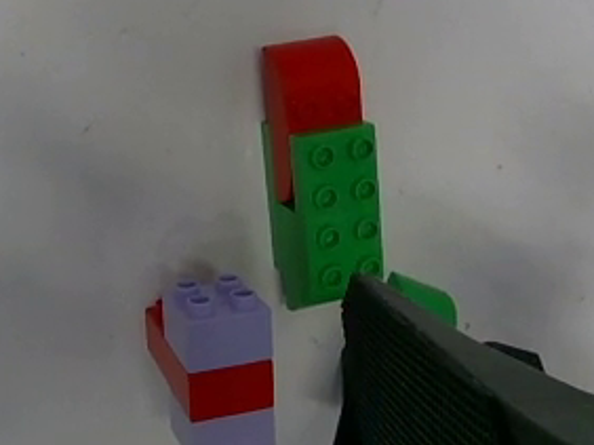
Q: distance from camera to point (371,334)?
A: Somewhere near 13.5cm.
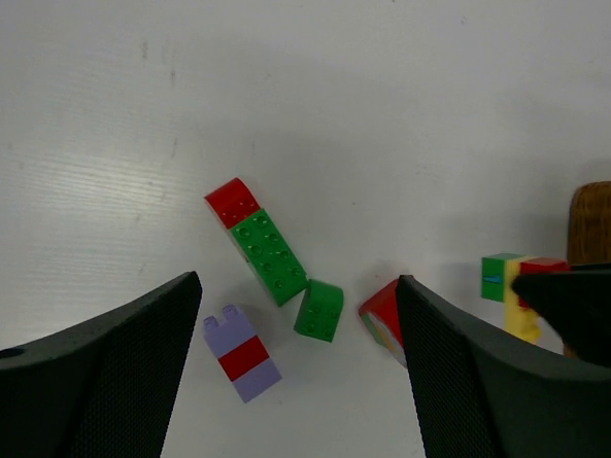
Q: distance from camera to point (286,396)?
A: Somewhere near 35.2cm.
